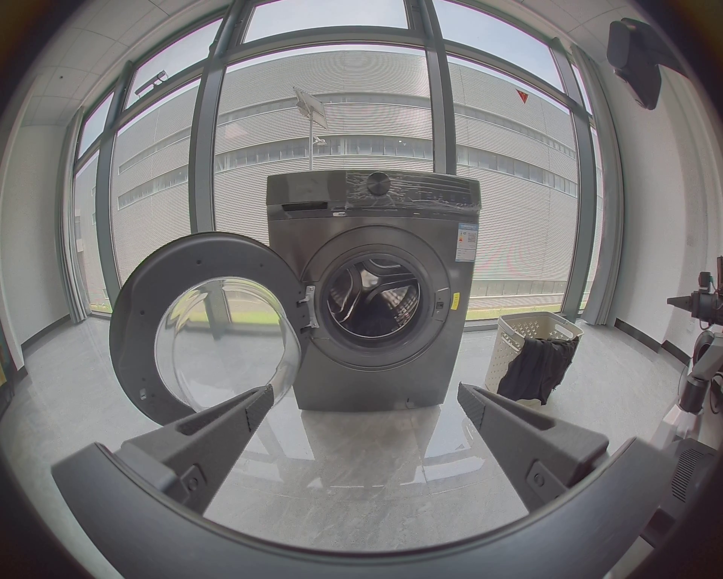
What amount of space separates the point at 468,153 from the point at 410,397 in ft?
4.50

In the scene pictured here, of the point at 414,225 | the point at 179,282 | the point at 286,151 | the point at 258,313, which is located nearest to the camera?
the point at 179,282

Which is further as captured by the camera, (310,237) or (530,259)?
(530,259)

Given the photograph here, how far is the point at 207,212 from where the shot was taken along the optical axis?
101.5 centimetres

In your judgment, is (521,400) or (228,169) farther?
(228,169)

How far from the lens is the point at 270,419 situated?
0.65 metres

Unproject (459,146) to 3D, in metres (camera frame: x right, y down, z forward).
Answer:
(0.600, -0.873, 0.947)

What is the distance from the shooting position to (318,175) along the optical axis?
44.9 centimetres

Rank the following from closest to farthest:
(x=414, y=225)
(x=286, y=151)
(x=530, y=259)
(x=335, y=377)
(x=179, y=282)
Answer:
(x=179, y=282)
(x=414, y=225)
(x=335, y=377)
(x=286, y=151)
(x=530, y=259)

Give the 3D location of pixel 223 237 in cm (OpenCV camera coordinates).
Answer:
(-25.8, -9.7, 31.6)

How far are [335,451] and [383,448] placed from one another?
0.542ft

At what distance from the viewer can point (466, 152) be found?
3.146 ft

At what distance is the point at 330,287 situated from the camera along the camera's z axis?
0.54 meters

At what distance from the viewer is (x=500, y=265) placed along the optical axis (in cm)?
120.3

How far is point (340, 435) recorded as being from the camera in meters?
0.61

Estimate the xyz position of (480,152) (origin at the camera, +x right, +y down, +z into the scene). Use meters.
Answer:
(0.756, -0.866, 0.958)

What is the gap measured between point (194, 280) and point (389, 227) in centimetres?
44.9

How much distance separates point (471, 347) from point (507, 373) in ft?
1.85

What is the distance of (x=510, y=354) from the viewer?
0.63m

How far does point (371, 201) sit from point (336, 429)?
0.77 meters

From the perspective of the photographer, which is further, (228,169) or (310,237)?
(228,169)

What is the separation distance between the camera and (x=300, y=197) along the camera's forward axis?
1.485ft

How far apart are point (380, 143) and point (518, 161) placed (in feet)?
3.21
